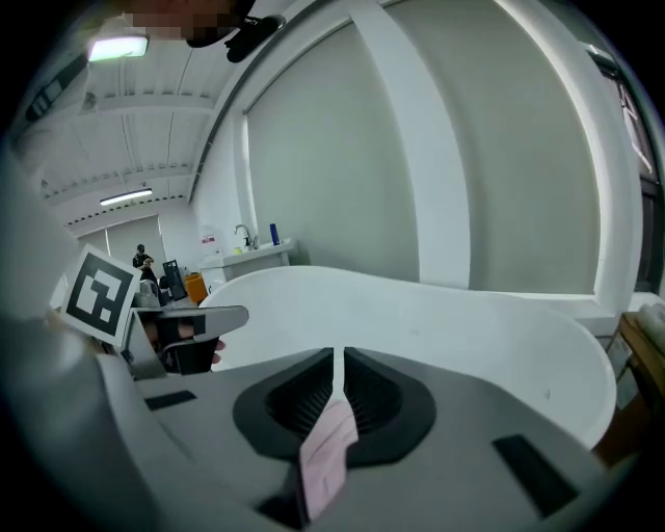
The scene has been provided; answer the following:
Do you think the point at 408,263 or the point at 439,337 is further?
the point at 408,263

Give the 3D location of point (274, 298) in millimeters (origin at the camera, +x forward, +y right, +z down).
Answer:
(822, -337, 154)

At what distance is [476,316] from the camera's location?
1.577 ft

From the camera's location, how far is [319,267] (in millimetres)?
884

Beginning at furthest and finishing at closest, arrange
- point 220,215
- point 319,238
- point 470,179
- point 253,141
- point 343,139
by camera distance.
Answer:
point 220,215 → point 253,141 → point 319,238 → point 343,139 → point 470,179

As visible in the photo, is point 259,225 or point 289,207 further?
point 259,225

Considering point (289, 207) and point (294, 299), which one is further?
point (289, 207)

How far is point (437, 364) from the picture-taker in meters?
0.58

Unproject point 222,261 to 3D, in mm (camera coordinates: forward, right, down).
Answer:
(722, -598, -50)

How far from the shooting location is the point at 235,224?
1.60 meters

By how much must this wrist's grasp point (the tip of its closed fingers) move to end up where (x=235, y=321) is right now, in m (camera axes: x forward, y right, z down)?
(0.055, -0.112, 0.007)

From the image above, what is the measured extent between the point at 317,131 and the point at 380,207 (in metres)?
0.74

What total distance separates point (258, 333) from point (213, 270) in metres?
0.59

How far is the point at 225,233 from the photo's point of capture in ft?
6.07

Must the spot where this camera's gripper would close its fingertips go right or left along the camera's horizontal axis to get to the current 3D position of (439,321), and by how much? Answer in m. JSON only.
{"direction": "right", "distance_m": 0.437}

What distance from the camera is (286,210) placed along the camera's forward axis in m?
1.27

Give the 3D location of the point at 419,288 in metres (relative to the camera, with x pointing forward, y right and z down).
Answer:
(0.613, 0.350, 0.074)

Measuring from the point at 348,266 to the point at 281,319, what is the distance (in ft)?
1.78

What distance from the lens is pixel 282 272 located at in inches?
33.87

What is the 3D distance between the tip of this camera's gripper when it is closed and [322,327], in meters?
0.80

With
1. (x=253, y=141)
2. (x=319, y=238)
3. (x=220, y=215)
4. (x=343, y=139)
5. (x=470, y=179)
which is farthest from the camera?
(x=220, y=215)

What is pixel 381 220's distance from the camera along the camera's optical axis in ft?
2.74

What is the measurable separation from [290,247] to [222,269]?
18.99 inches

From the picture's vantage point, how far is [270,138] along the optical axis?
1158mm

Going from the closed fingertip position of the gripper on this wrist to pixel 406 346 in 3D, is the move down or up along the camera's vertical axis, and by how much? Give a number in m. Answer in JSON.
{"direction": "down", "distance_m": 0.302}

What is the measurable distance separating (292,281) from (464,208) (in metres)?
0.89

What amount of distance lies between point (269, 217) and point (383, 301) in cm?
132.9
